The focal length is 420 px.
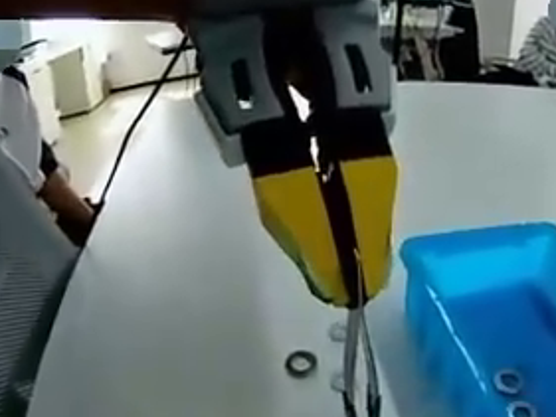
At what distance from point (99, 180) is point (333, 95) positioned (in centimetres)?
250.2

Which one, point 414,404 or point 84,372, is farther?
point 84,372

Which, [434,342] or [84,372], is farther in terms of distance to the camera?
[84,372]

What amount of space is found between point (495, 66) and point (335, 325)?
2.544m

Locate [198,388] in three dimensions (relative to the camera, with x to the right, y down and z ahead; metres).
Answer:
(-0.050, 0.103, 0.227)

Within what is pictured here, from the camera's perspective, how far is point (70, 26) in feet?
12.636

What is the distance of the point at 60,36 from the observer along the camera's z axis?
152.40 inches

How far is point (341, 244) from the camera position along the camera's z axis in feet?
0.441

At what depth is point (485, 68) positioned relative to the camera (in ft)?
7.495

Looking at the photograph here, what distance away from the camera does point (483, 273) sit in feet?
0.842

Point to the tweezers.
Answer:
(357, 364)

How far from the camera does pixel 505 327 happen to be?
0.235 meters

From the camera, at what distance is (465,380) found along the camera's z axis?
0.167 meters

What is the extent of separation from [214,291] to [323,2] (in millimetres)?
212

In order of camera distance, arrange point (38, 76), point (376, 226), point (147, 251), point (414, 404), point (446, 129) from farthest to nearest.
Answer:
point (38, 76)
point (446, 129)
point (147, 251)
point (414, 404)
point (376, 226)

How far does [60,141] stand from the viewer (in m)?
3.290

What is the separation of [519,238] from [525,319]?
57mm

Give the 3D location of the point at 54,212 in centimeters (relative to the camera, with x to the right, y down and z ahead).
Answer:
(-52.3, -0.6, 87.2)
